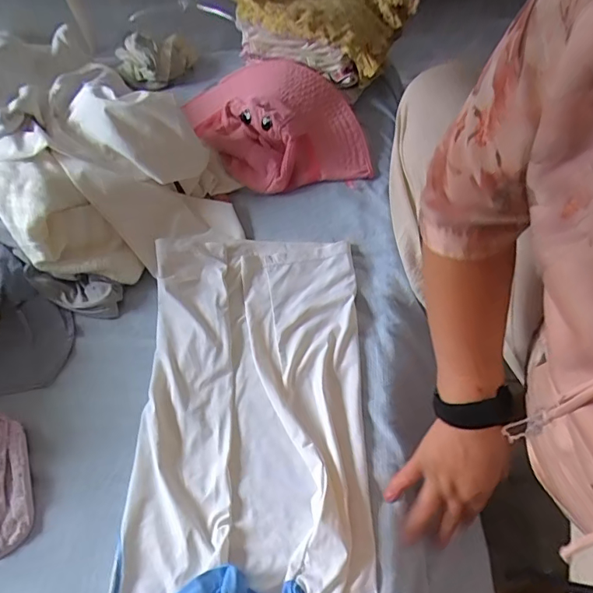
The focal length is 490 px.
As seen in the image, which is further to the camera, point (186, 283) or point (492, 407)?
point (186, 283)

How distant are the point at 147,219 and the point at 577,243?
0.503 m

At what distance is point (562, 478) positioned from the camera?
0.363 meters

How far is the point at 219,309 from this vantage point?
0.618 metres

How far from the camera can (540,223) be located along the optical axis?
23.3 cm

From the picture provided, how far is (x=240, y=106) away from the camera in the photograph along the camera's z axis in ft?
2.399

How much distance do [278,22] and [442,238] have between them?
53.1 cm

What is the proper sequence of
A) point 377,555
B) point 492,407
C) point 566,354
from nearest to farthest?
point 566,354 < point 492,407 < point 377,555

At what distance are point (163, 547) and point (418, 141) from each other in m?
0.514

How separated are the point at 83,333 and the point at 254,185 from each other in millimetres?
306

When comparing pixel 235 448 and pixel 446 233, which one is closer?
pixel 446 233

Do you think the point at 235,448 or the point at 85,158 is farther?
the point at 85,158

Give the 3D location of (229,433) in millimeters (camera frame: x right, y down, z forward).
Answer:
(-76, 154, 549)

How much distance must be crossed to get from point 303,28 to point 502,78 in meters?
0.533

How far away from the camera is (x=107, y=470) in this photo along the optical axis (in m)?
0.549

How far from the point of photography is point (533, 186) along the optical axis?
0.233m

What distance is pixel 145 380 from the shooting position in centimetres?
60.5

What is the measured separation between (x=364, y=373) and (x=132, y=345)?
0.292m

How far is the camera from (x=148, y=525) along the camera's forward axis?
50.7 cm

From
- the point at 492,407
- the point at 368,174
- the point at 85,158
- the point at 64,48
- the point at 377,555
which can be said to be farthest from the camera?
the point at 64,48

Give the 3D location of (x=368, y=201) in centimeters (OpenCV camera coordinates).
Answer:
(10.3, -13.6, 70.0)

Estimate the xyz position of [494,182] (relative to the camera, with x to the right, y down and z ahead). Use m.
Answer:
(0.132, -0.076, 0.326)

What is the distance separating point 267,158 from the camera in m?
0.694
